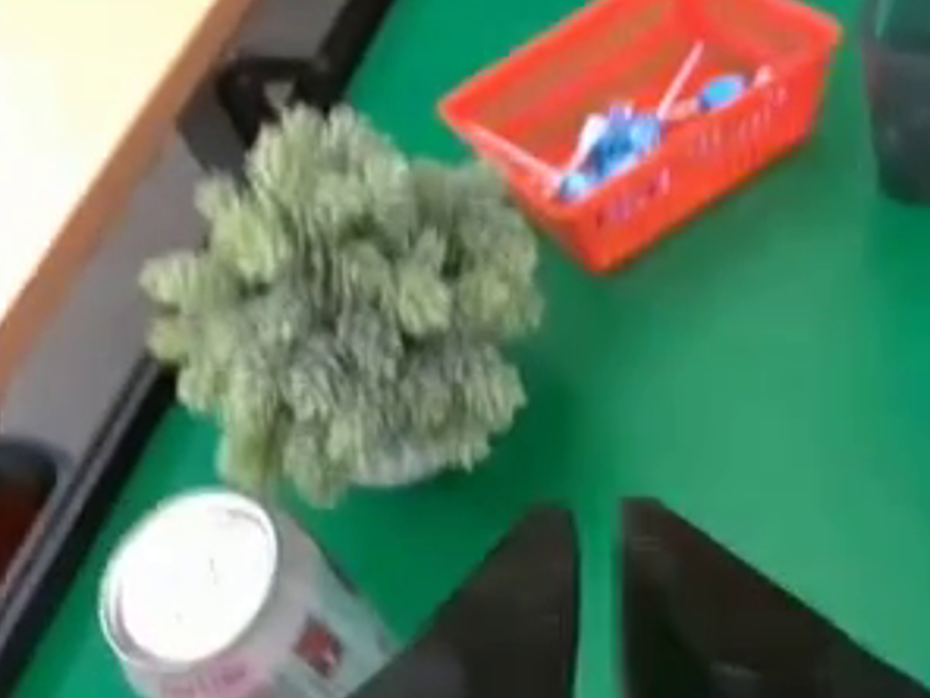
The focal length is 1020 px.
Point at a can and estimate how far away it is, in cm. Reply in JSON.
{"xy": [246, 633], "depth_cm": 26.9}
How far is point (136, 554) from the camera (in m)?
0.290
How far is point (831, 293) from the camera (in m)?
0.423
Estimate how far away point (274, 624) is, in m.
0.273
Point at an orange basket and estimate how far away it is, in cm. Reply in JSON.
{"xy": [692, 23], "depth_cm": 51.7}
